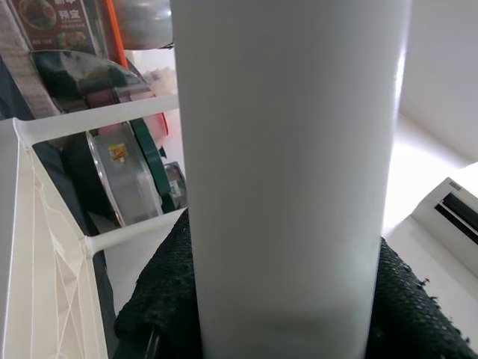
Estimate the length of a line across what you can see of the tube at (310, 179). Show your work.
Actual span ≈ 4.3 cm
Endpoints: (187, 179), (388, 179)
Span in the image = 388 − 187 = 201 px
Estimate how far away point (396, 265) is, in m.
0.066
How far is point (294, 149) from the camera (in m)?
0.057
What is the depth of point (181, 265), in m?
0.064
